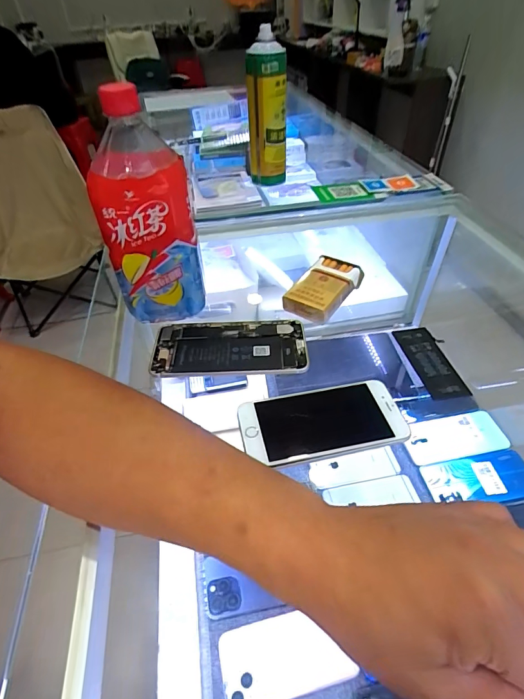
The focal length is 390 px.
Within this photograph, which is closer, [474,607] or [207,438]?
[474,607]

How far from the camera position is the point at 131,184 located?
1.067 ft

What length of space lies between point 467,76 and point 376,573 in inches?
96.96

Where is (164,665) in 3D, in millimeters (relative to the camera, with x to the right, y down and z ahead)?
(-112, 362, 444)

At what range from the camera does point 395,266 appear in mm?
1036

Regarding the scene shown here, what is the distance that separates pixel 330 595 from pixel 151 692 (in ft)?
3.547

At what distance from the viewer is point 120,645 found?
39.68 inches

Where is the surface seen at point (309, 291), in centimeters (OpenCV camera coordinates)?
(5.3, -6.5, 43.7)

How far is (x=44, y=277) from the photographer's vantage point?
166.7cm

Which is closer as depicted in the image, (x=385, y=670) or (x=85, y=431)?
(x=385, y=670)

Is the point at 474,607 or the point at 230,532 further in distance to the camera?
the point at 230,532

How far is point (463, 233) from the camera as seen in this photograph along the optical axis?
2.909ft

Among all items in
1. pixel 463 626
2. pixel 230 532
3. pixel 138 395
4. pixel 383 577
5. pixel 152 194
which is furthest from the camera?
pixel 152 194

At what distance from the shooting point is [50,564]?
1083mm

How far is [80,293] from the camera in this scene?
2023 millimetres

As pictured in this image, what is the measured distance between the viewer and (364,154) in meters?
1.320

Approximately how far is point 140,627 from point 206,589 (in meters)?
0.759

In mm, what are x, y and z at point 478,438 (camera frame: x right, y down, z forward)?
(345, 141, 618)

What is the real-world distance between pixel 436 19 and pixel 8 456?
8.816ft

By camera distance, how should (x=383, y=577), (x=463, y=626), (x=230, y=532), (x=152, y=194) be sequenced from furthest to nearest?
(x=152, y=194) > (x=230, y=532) > (x=383, y=577) > (x=463, y=626)

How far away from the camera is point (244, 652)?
43.1 centimetres

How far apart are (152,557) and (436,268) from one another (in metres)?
1.066

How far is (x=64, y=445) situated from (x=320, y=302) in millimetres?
281
